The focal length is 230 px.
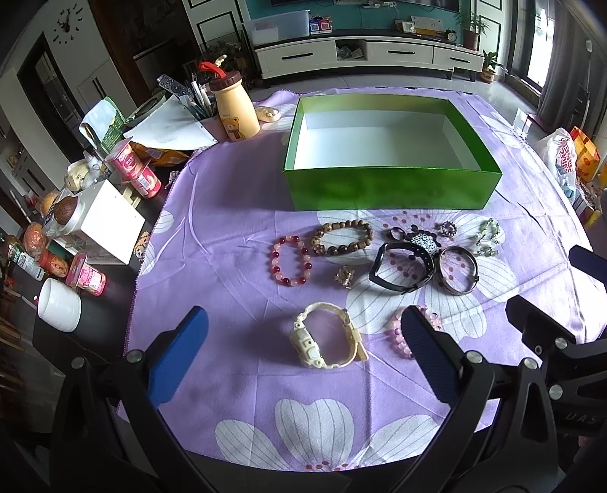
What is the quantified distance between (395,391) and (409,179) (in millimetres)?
227

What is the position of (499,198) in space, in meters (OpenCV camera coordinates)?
(0.310, -0.074, 0.269)

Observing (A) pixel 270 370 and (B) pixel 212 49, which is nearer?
(A) pixel 270 370

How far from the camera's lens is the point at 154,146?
30.7 centimetres

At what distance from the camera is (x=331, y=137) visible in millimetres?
385

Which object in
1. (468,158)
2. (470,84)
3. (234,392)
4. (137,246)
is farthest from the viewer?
(470,84)

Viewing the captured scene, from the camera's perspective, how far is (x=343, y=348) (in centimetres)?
21.8

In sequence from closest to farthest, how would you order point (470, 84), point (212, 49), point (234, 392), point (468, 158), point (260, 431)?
1. point (260, 431)
2. point (234, 392)
3. point (468, 158)
4. point (212, 49)
5. point (470, 84)

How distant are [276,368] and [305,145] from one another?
342 mm

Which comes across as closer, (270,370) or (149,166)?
(270,370)

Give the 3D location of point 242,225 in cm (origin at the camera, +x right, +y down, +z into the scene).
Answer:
(-8.4, -2.9, 31.5)

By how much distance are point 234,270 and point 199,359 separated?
0.120 metres

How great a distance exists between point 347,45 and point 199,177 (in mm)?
1830

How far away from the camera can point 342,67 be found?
143.6 centimetres

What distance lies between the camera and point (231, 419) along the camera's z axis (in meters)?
0.191

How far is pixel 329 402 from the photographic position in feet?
0.625

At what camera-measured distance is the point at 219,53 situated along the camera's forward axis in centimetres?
129.6

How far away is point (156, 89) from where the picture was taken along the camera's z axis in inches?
79.20

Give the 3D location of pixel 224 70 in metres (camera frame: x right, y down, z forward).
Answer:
(-0.648, -1.428, 1.433)

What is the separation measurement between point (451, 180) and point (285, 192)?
0.226m

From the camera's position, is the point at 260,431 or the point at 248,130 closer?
the point at 260,431

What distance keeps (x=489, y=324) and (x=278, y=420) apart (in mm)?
252

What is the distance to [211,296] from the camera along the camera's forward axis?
26.9 centimetres
